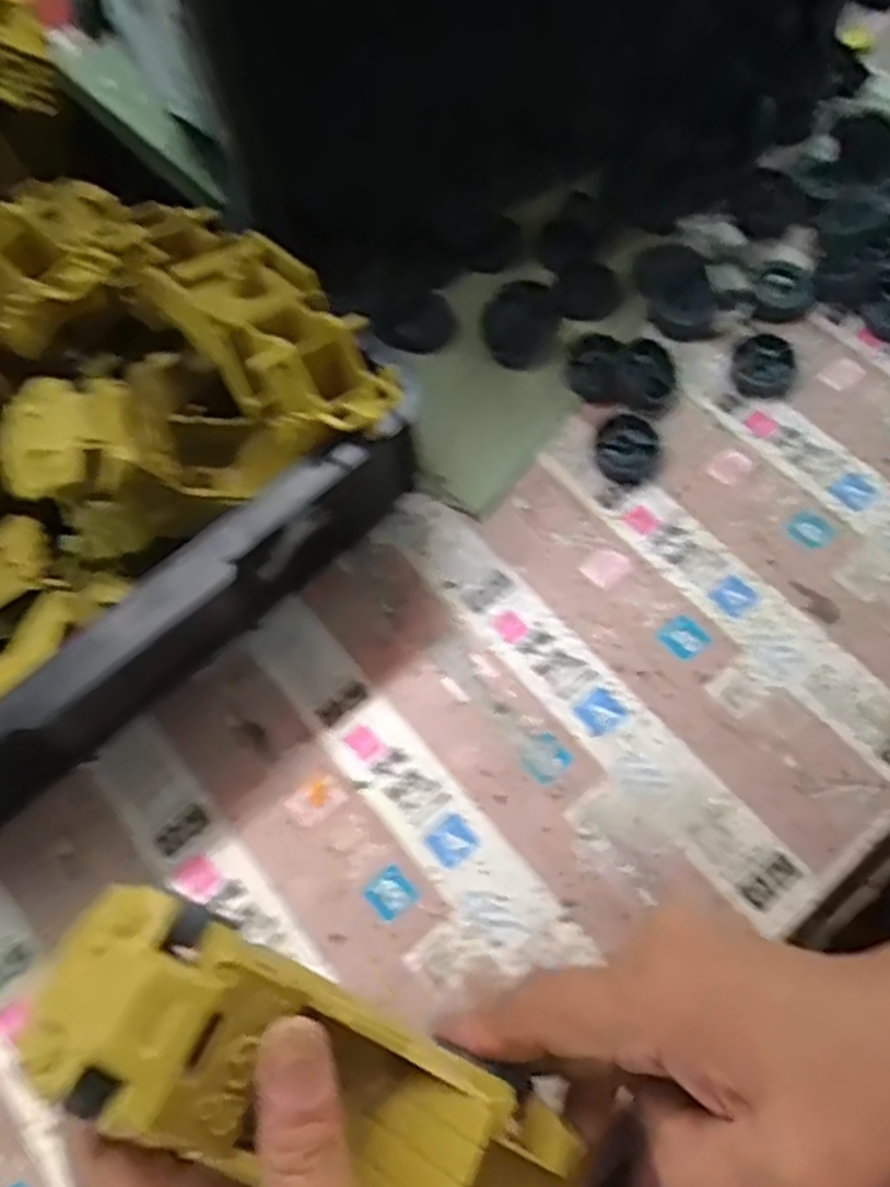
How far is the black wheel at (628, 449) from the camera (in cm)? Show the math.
Endpoints: (627, 412), (627, 487)
True span ≈ 4.2 cm
Span in pixels = 487 - 412 = 75 px
Focal length ≈ 860 px
Depth = focal length · true span / span in pixels = 860 · 4.2 / 75 = 48.2 cm
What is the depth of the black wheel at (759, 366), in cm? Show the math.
Endpoints: (730, 368), (798, 368)
True span ≈ 3.9 cm
Span in pixels = 798 - 730 = 68 px
Depth = focal length · true span / span in pixels = 860 · 3.9 / 68 = 49.3 cm
